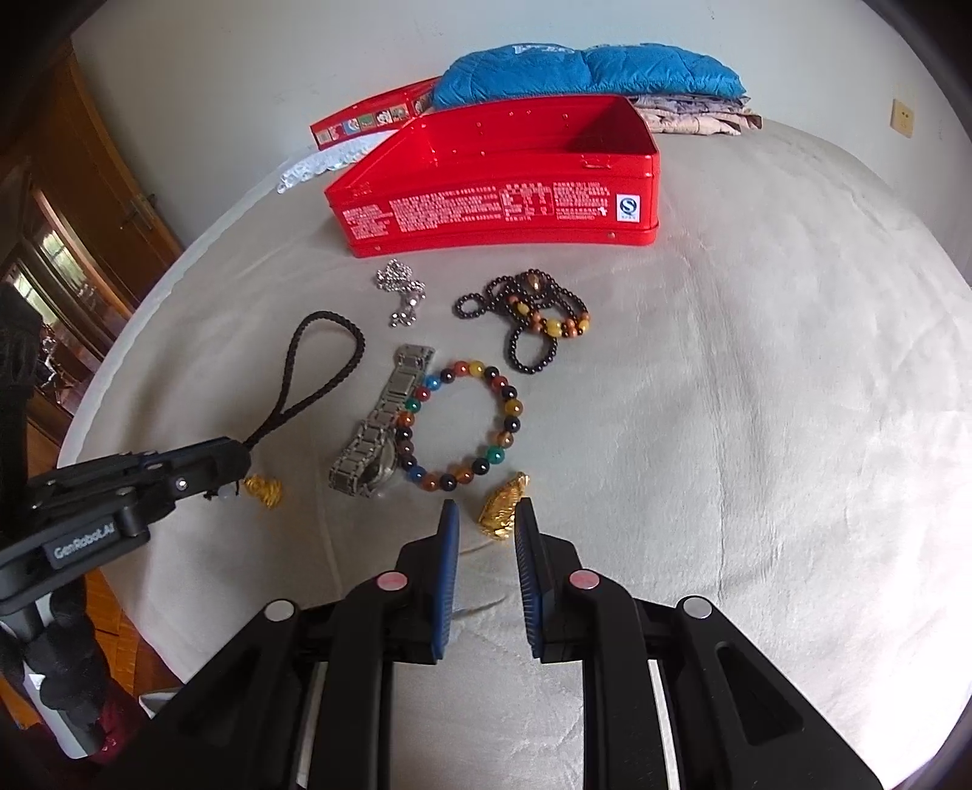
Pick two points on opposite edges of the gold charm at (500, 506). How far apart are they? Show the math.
Real size ~ 2.5 cm
Edge pixels: (491, 537), (510, 479)
Size in pixels = sqrt((510 - 491)**2 + (537 - 479)**2) = 61 px
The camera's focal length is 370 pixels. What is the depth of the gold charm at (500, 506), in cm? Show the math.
Depth = focal length * real size / size in pixels = 370 * 2.5 / 61 = 15.2 cm
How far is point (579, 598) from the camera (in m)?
0.072
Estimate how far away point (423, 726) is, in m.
0.108
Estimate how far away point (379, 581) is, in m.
0.078
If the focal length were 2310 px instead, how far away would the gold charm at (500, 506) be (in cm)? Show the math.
Depth = focal length * real size / size in pixels = 2310 * 2.5 / 61 = 94.7 cm
